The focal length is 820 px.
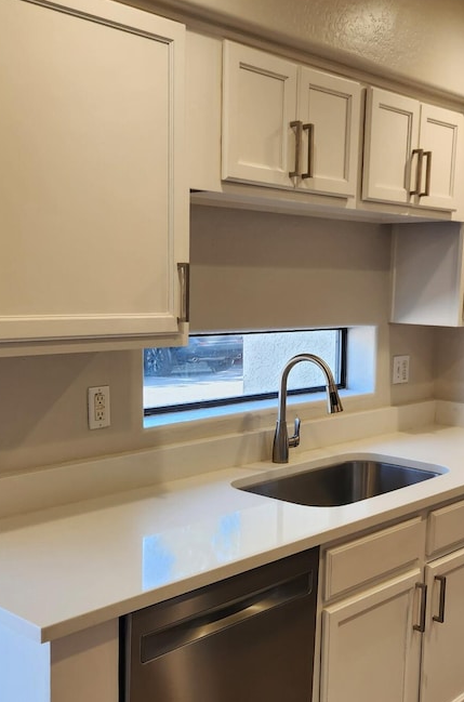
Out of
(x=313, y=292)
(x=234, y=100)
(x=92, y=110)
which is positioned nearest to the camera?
(x=92, y=110)

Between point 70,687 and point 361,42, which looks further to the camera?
point 361,42

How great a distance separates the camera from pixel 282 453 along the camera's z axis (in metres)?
2.56

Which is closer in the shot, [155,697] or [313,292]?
[155,697]

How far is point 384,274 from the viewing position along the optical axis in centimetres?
314

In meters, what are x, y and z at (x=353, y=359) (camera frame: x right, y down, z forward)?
(0.47, 0.03, 3.15)

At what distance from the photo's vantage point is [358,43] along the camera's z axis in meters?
2.36

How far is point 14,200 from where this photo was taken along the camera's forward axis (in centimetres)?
161

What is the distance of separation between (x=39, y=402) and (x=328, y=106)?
1123mm

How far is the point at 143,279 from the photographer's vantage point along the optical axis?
1852mm

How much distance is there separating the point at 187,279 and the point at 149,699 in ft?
3.06

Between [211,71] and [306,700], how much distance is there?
1.52 m

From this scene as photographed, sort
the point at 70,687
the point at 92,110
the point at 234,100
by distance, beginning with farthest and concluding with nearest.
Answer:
1. the point at 234,100
2. the point at 92,110
3. the point at 70,687

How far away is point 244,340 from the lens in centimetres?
276

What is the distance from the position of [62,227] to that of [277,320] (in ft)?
3.73

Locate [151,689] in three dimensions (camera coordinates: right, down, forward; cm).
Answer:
(-15, 65, 153)

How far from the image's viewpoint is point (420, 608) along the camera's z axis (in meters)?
2.28

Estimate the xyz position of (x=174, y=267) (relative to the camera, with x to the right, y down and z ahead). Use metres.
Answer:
(-0.13, -0.19, 1.91)

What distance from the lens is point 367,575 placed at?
2.07 m

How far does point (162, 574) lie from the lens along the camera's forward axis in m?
1.57

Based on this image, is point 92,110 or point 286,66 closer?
point 92,110

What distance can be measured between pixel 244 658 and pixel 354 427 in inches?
53.7

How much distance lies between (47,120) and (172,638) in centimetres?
105
